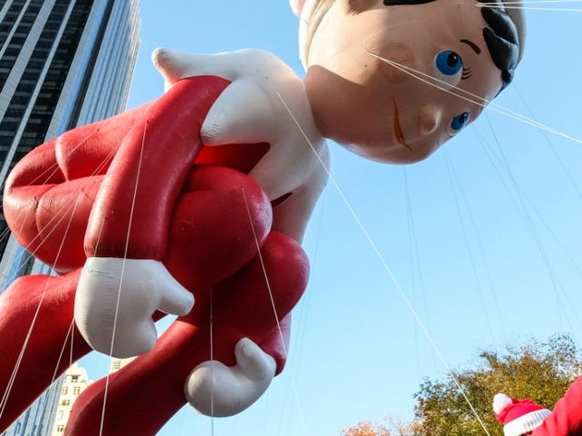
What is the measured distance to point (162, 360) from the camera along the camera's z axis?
364 cm

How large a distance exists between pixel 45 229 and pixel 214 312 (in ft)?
4.01

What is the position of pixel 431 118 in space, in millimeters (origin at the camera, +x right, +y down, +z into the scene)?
(890, -634, 3671)

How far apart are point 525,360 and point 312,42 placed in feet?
49.6

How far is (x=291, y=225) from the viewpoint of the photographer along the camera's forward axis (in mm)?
4254

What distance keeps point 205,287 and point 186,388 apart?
2.05ft

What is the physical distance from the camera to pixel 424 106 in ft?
11.9

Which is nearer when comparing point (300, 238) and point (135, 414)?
point (135, 414)

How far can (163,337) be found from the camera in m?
3.79

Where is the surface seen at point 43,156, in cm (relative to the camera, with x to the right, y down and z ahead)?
(-181, -45, 424)

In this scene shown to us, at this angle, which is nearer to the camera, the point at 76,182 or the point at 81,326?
the point at 81,326

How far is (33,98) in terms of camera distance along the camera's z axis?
3566 centimetres

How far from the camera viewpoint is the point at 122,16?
172 feet

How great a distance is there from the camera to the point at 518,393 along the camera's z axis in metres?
14.9

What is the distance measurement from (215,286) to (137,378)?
0.75 meters

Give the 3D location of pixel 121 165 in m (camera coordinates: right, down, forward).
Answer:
(-0.95, -0.29, 3.23)

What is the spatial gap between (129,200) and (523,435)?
224 cm

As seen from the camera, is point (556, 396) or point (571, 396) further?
point (556, 396)

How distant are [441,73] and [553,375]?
49.1 ft

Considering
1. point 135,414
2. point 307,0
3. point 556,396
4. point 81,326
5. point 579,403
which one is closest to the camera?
point 579,403

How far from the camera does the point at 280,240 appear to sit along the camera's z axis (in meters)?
3.80

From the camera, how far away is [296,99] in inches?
152

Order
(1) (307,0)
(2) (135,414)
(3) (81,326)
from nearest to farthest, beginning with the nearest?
(3) (81,326), (2) (135,414), (1) (307,0)
